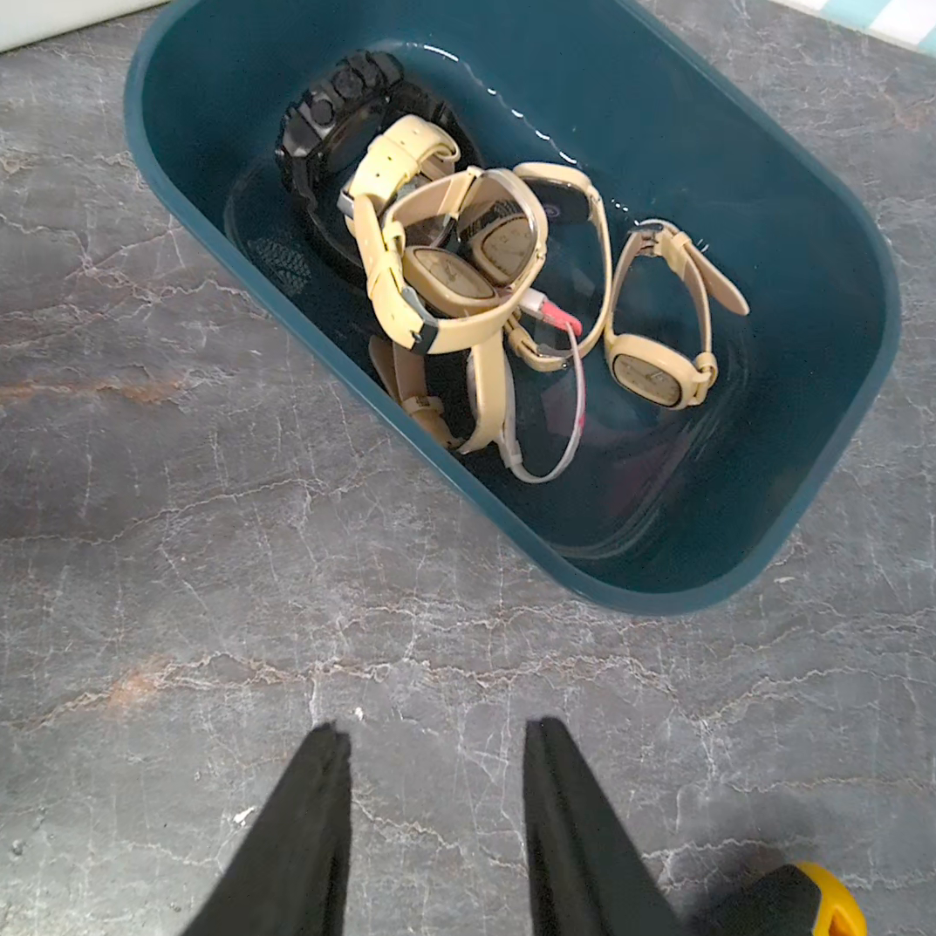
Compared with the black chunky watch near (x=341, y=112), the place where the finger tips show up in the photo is lower.
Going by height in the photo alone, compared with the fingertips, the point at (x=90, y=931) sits lower.
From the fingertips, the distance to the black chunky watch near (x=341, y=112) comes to 0.193 m.
